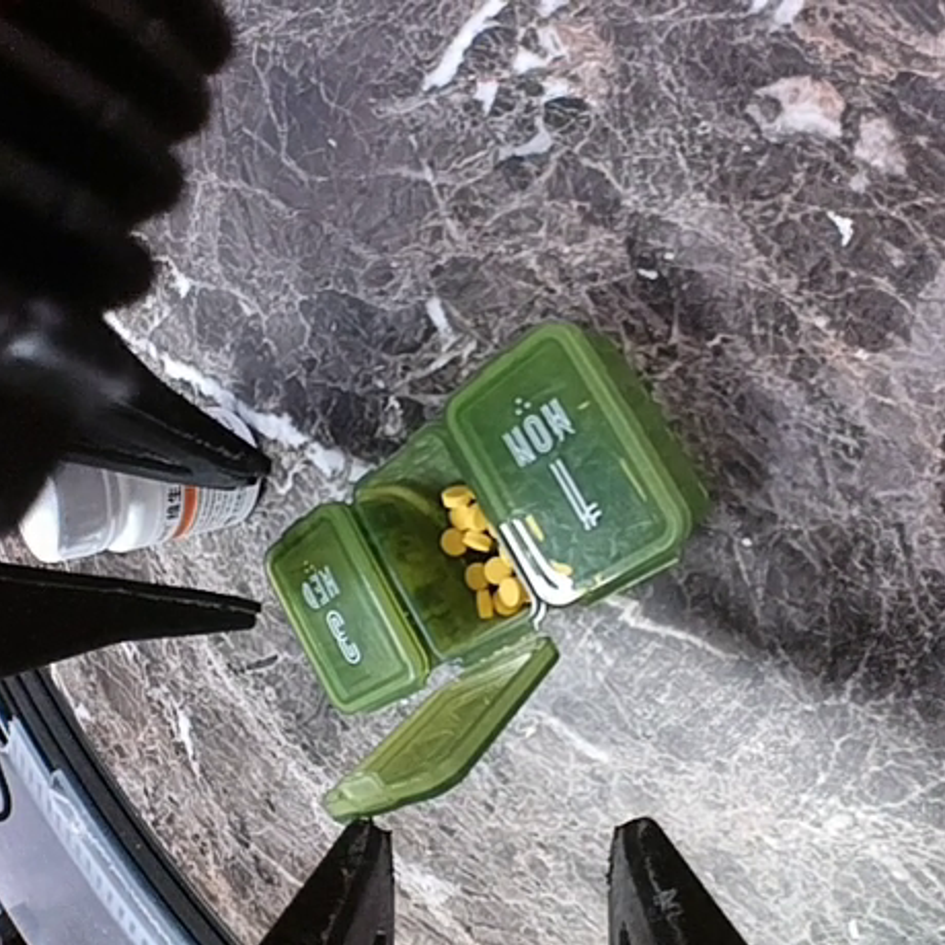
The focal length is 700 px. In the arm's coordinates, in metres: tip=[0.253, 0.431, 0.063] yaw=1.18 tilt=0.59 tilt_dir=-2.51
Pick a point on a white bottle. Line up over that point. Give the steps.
White bottle: at (91, 512)
Where the gripper would land: (623, 719)
Offset right in the picture: about -0.101 m
Offset up in the picture: about 0.041 m
Picture right, in the arm's axes = (cos(yaw), sin(yaw)) = (cos(1.18), sin(1.18)) = (0.381, 0.925)
Picture up, in the arm's axes = (-sin(yaw), cos(yaw)) = (-0.925, 0.381)
Move = offset right * picture right + offset up * picture up = -0.101 * (0.381, 0.925) + 0.041 * (-0.925, 0.381) = (-0.076, -0.078) m
Target = tip + move = (0.253, 0.431) + (-0.076, -0.078) = (0.177, 0.353) m
Distance to move = sqrt((-0.076)^2 + (-0.078)^2) = 0.109 m
Lined up before moving (within 0.02 m)? 0.109 >= 0.02, so no
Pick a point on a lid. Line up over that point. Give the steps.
Lid: at (327, 580)
Where the gripper would land: (623, 719)
Offset right in the picture: about -0.054 m
Offset up in the picture: about 0.029 m
Picture right, in the arm's axes = (cos(yaw), sin(yaw)) = (cos(1.18), sin(1.18)) = (0.381, 0.925)
Picture up, in the arm's axes = (-sin(yaw), cos(yaw)) = (-0.925, 0.381)
Move = offset right * picture right + offset up * picture up = -0.054 * (0.381, 0.925) + 0.029 * (-0.925, 0.381) = (-0.047, -0.039) m
Target = tip + move = (0.253, 0.431) + (-0.047, -0.039) = (0.206, 0.392) m
Distance to move = sqrt((-0.047)^2 + (-0.039)^2) = 0.061 m
Lined up before moving (within 0.02 m)? 0.061 >= 0.02, so no
